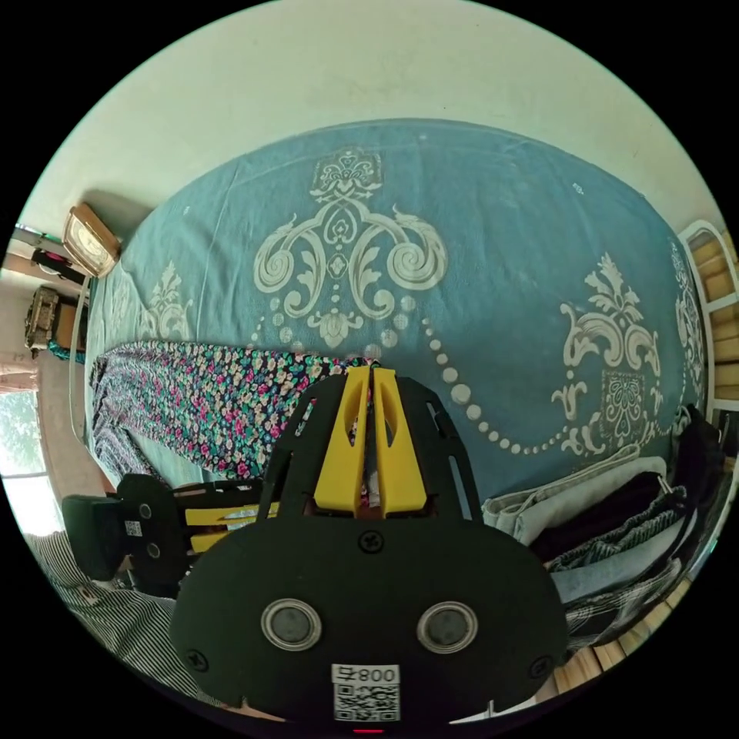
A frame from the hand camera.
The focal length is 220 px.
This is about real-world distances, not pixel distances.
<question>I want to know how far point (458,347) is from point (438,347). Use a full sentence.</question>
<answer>Point (438,347) lies at a distance from point (458,347) of about 2.5 centimetres.</answer>
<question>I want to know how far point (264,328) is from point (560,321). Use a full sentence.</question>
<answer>Point (560,321) lies at a distance from point (264,328) of about 42.9 centimetres.</answer>
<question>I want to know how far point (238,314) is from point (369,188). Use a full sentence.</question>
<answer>Point (369,188) lies at a distance from point (238,314) of about 30.0 centimetres.</answer>
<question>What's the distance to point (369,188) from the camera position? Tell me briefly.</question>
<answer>The camera is separated from point (369,188) by 27.2 centimetres.</answer>
